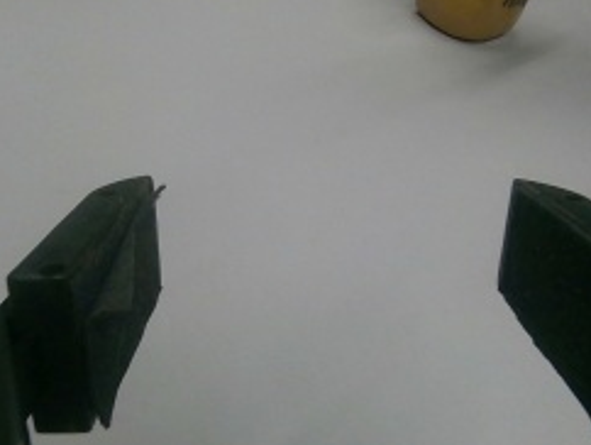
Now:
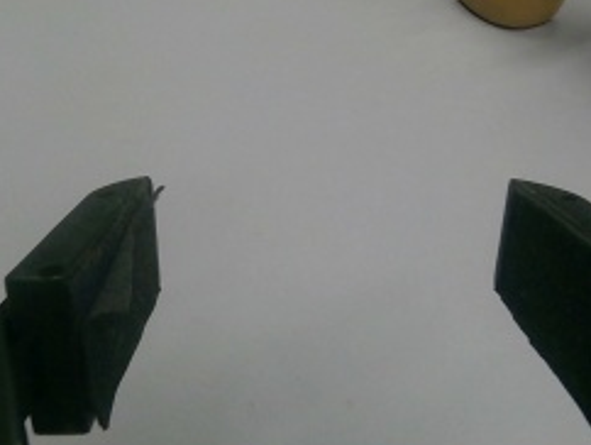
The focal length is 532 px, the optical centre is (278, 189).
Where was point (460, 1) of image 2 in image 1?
[419, 13]
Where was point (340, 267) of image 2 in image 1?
[304, 322]
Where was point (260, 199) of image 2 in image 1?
[214, 247]
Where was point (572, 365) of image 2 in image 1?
on the gripper
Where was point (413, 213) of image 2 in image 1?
[381, 253]
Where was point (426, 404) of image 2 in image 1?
out of view
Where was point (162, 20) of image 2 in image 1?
[106, 45]
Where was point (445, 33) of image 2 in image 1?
[406, 48]
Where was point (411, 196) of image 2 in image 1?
[377, 233]
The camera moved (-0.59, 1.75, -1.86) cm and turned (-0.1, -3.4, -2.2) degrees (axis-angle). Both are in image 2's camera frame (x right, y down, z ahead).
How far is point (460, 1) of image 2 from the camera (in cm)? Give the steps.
Match in image 1: (419, 13)
Lens distortion: small
Corrected for the turn = (419, 13) rotated by (0.1, 3.4, 2.2) degrees = (460, 15)
Parallax in y = 15 - 1 = 14 px
Pixels from centre = 15 - 189 = -174 px
Depth = (focal length * move down - pixels from centre * move ahead) / parallax = (532 * 1.75 - (-174) * (-1.86)) / 14 = (931 - 323.64) / 14 = 607.36 / 14 = 43.4 cm
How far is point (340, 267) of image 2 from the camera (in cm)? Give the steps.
Match in image 1: (304, 322)
Lens distortion: small
Corrected for the turn = (304, 322) rotated by (0.1, 3.4, 2.2) degrees = (331, 323)
Parallax in y = 323 - 267 = 56 px
Pixels from centre = 323 - 189 = 134 px
Depth = (focal length * move down - pixels from centre * move ahead) / parallax = (532 * 1.75 - 134 * (-1.86)) / 56 = (931 - (-249.24)) / 56 = 1180.24 / 56 = 21.1 cm
